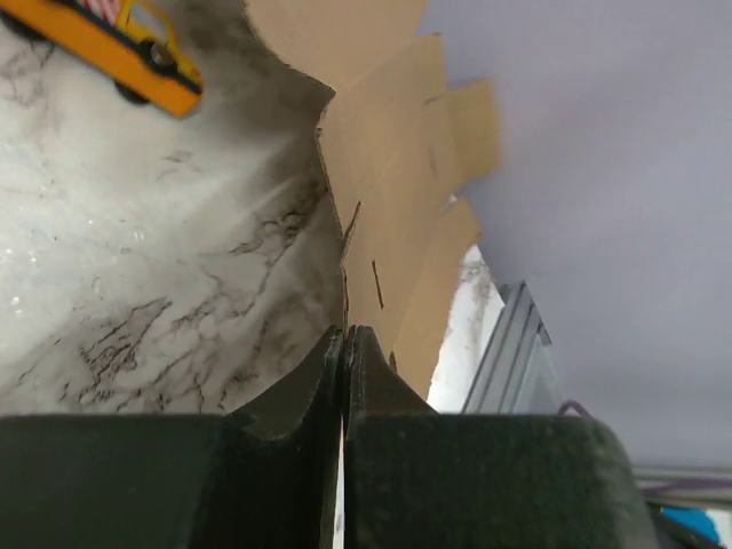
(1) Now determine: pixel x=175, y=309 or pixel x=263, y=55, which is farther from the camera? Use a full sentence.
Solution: Of pixel x=175, y=309 and pixel x=263, y=55, the camera is farther from pixel x=263, y=55.
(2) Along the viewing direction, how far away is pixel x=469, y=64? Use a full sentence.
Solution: The distance between the lens and pixel x=469, y=64 is 40.1 cm.
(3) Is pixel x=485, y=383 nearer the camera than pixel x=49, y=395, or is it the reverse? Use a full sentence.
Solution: Of pixel x=49, y=395 and pixel x=485, y=383, the one nearer the lens is pixel x=49, y=395.
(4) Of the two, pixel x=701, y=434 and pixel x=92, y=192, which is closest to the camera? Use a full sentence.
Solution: Of pixel x=701, y=434 and pixel x=92, y=192, the shallower in depth is pixel x=92, y=192.
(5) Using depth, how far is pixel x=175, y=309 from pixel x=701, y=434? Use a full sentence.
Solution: The segment joining pixel x=175, y=309 and pixel x=701, y=434 has a length of 57.6 cm.
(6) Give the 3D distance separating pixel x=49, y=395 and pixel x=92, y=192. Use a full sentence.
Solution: As the crow flies, pixel x=49, y=395 to pixel x=92, y=192 is 7.6 cm.
